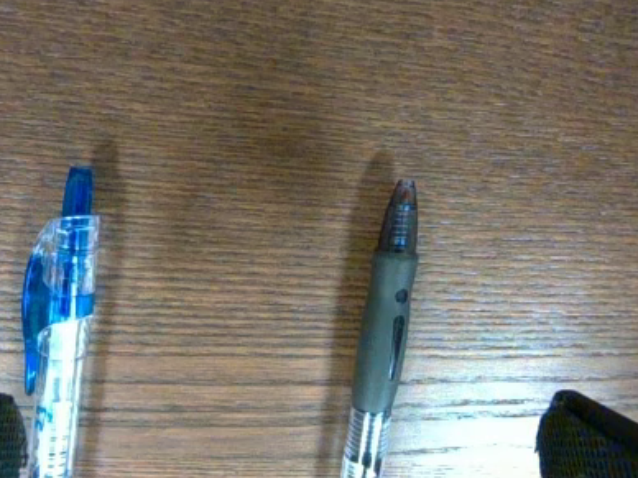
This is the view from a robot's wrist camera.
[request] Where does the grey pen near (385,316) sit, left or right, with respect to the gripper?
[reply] right
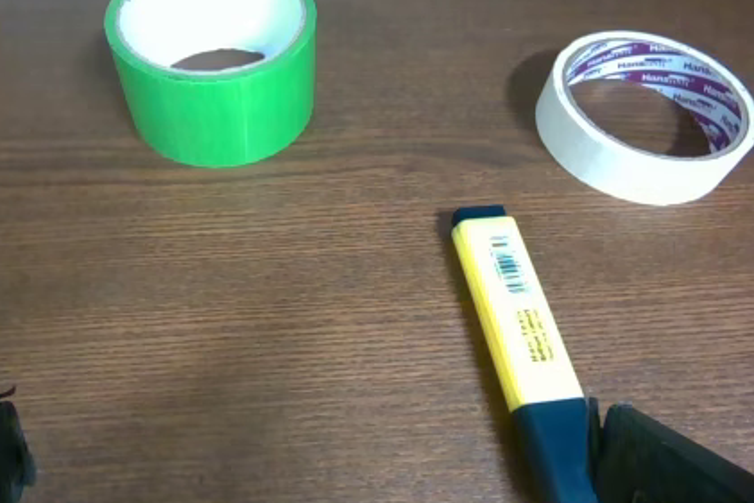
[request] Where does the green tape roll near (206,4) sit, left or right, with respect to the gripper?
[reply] left
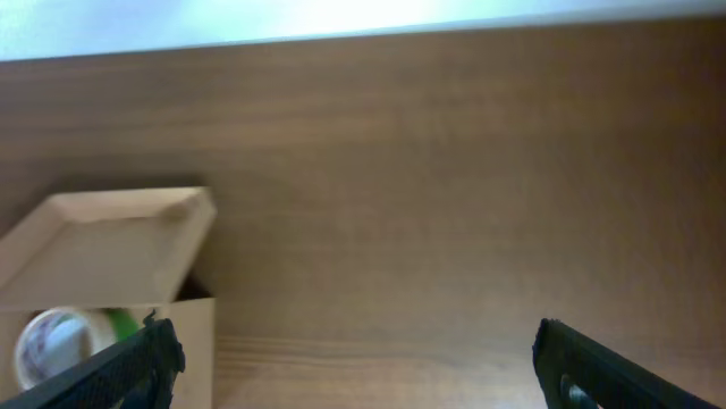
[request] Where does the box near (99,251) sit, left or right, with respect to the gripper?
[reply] left
